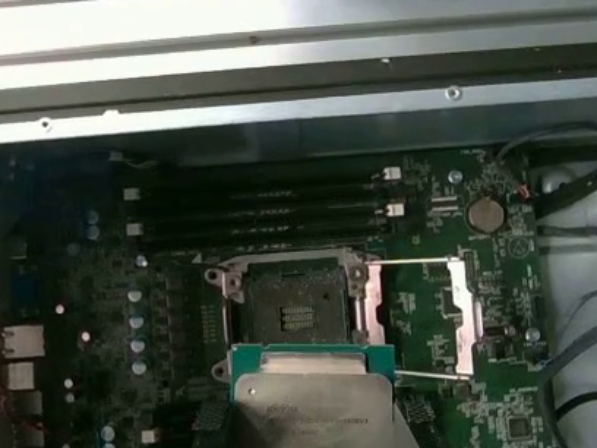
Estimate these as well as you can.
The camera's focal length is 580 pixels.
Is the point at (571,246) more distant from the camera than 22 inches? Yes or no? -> No
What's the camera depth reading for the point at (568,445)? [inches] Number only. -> 13.8
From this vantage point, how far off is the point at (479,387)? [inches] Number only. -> 13.3
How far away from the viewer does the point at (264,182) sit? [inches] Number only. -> 13.4
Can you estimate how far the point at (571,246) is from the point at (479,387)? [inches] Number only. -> 4.0
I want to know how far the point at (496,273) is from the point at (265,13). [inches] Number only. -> 8.5
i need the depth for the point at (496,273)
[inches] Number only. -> 13.4
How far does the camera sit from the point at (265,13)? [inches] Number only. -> 14.6
